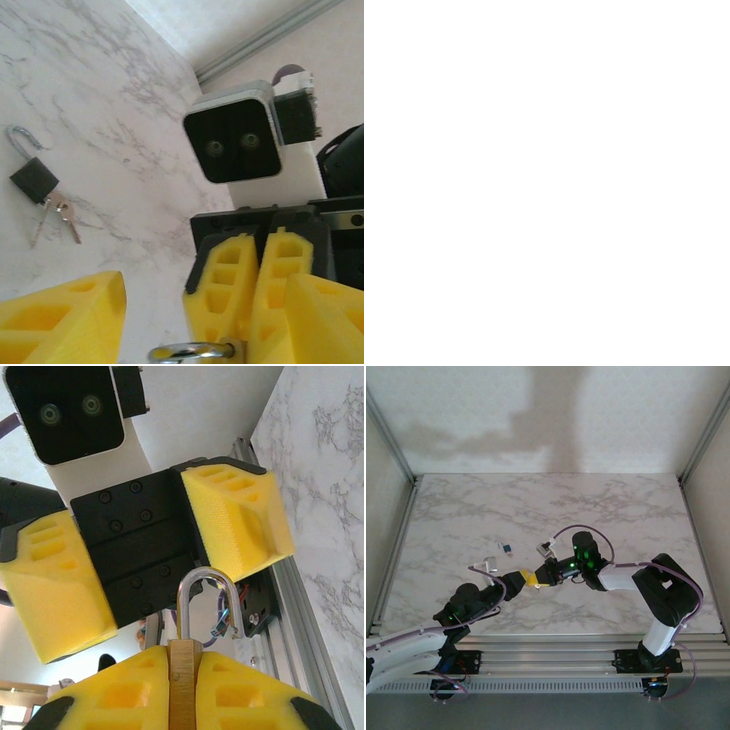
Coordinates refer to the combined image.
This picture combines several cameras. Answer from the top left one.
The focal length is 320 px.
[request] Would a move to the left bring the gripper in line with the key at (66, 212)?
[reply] yep
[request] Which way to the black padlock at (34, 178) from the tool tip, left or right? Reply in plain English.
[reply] The black padlock at (34, 178) lies to the gripper's left.
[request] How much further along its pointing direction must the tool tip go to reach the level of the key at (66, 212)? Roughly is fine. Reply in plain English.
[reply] The key at (66, 212) lies ahead of the gripper tips, along the gripper axis, by 15 centimetres.
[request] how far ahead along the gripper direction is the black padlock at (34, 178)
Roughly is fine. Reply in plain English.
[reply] The gripper's remaining advance to be level with the black padlock at (34, 178) is 15 centimetres.
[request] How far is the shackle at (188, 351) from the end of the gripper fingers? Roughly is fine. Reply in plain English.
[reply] Measured from the fingertips, the shackle at (188, 351) is 2 centimetres away.
